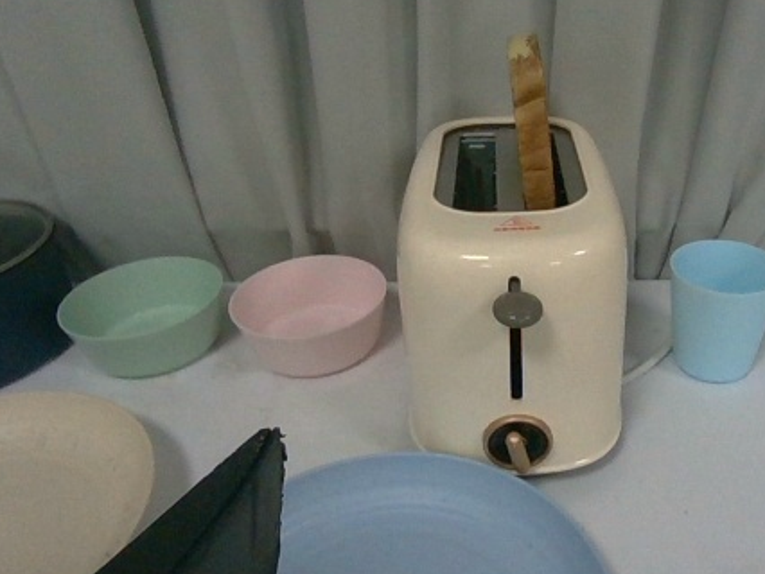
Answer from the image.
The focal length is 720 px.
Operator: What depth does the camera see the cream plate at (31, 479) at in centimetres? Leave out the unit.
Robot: 43.1
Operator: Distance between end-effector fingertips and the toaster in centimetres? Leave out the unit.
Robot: 25.0
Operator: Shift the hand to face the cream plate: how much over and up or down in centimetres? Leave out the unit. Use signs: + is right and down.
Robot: [-28.7, 25.5]
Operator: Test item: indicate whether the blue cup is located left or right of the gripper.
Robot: right
